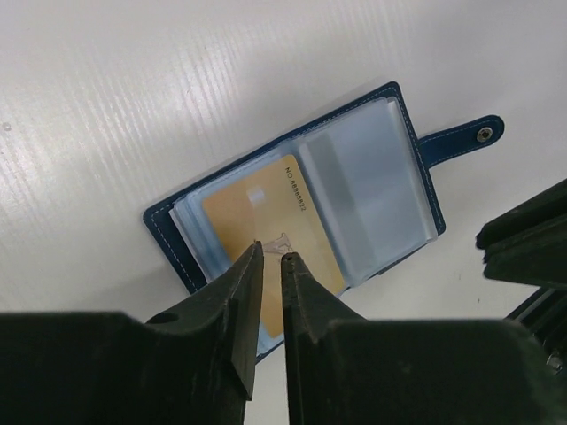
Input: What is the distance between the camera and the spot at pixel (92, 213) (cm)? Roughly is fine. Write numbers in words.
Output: Fifteen centimetres.
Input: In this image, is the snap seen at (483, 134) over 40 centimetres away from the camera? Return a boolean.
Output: False
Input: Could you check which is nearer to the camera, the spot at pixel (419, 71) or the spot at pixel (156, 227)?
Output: The spot at pixel (156, 227).
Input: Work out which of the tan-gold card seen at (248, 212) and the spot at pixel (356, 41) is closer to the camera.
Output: The tan-gold card seen at (248, 212).
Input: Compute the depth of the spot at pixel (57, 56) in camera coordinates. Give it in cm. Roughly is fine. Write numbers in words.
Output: Fourteen centimetres.
